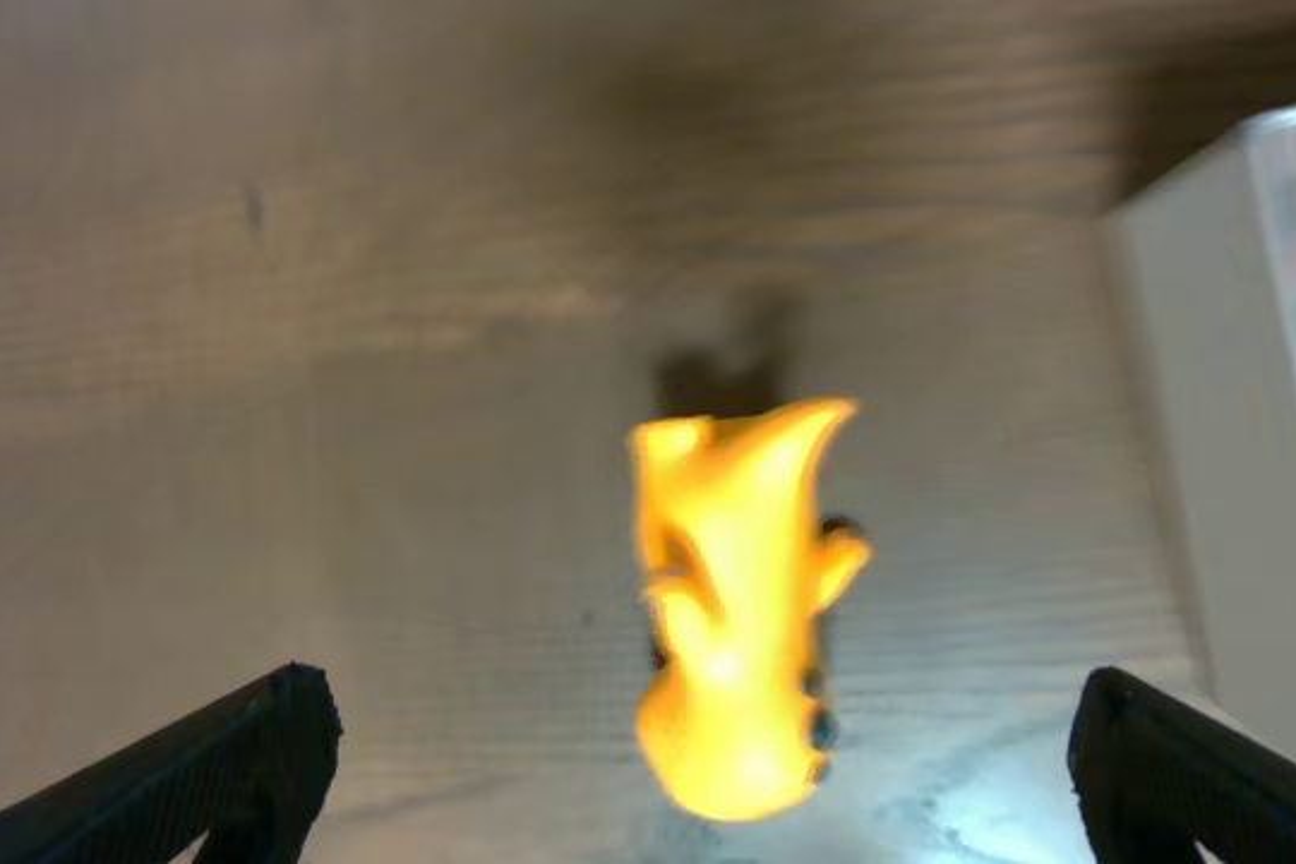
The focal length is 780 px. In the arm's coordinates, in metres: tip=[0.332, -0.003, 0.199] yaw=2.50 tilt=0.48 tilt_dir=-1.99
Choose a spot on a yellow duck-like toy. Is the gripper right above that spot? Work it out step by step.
Yellow duck-like toy: pixel (747, 572)
Spot straight below the gripper: (742, 546)
Offset right in the picture ≈ 0.001 m
Offset up in the picture ≈ -0.008 m
Picture right, in the arm's axes = (cos(yaw), sin(yaw)) = (cos(2.50), sin(2.50)) = (-0.801, 0.598)
Picture up, in the arm's axes = (-sin(yaw), cos(yaw)) = (-0.598, -0.801)
Move = offset right × picture right + offset up × picture up = 0.001 × (-0.801, 0.598) + (-0.008) × (-0.598, -0.801) = (0.004, 0.007) m
Goal = tip + move = (0.332, -0.003) + (0.004, 0.007) = (0.336, 0.004) m
Length of the move = √(0.004² + 0.007²) = 0.008 m
Lined up (within 0.02 m)? 0.008 < 0.02, so yes
